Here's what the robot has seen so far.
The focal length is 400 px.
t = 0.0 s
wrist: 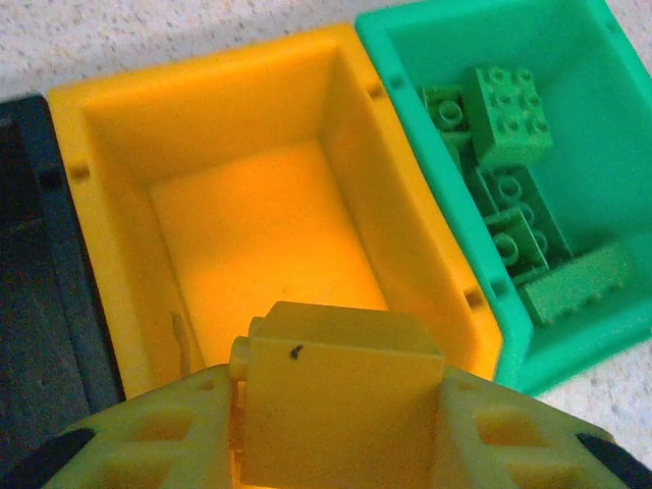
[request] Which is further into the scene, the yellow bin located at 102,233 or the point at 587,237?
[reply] point at 587,237
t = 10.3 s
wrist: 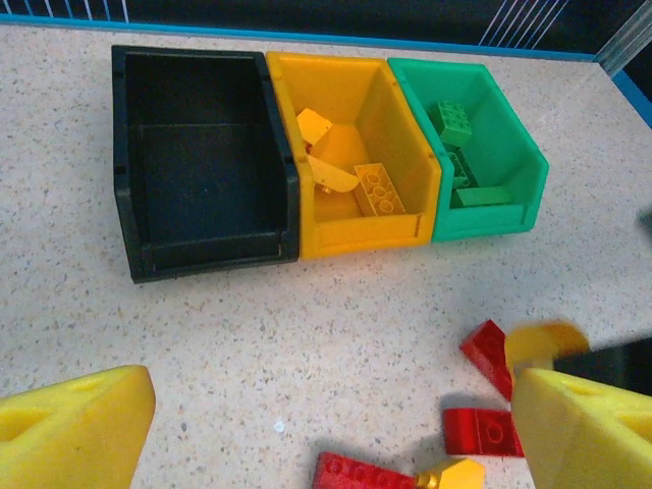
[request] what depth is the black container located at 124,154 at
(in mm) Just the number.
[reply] 259
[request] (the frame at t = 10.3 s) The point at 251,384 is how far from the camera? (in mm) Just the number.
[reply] 285
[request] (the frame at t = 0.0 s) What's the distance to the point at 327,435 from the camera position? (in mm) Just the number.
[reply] 77
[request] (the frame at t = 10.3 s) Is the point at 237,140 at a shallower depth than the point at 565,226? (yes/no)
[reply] yes
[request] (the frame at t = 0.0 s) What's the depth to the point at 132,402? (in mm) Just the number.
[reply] 71
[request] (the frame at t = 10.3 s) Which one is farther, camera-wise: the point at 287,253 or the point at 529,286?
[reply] point at 529,286
